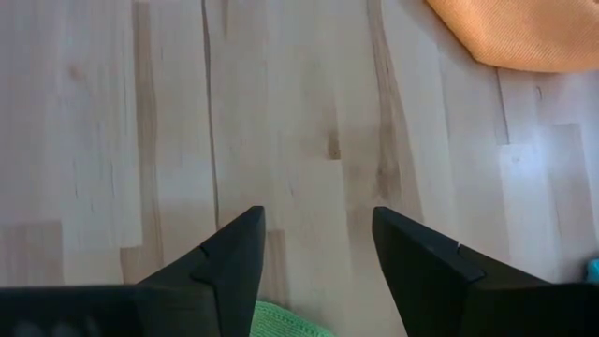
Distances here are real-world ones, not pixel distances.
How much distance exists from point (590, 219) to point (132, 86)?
0.37 m

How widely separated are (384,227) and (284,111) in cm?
13.0

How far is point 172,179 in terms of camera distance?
7.47 inches

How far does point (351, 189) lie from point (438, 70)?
11.8cm

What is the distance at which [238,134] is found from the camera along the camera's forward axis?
20.0 centimetres

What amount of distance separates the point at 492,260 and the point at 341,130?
15.5 centimetres

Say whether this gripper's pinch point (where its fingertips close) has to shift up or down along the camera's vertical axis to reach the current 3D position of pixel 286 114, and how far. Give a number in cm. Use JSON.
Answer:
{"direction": "up", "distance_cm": 5.5}

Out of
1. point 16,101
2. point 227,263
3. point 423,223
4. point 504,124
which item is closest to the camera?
point 227,263

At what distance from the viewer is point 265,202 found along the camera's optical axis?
20.0cm

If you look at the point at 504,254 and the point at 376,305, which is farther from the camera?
the point at 504,254

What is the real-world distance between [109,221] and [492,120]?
0.28 m

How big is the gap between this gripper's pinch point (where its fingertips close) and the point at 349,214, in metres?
0.11

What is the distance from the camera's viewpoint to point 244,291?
0.08 metres

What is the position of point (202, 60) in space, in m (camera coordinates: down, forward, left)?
(-0.071, 0.199, 0.063)

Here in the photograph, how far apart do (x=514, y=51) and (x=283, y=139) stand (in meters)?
0.19

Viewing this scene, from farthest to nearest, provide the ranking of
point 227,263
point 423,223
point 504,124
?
1. point 504,124
2. point 423,223
3. point 227,263

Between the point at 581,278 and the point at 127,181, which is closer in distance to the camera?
the point at 127,181

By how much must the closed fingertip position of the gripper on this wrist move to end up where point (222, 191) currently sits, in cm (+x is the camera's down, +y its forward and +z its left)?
(-0.4, 8.6, 5.9)

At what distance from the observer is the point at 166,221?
0.19 metres

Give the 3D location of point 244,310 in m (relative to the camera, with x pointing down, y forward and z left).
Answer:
(0.037, 0.079, 0.014)

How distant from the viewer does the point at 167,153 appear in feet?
0.62

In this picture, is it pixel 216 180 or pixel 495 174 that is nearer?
pixel 216 180

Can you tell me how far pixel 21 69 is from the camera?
0.582ft

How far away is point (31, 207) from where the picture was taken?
17.3 centimetres

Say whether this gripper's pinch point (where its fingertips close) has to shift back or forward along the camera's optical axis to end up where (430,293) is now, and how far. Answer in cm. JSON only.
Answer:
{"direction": "back", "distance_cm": 3.7}

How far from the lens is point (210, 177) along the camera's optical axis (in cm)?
19.4

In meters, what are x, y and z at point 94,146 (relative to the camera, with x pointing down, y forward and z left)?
(-0.013, 0.182, 0.123)
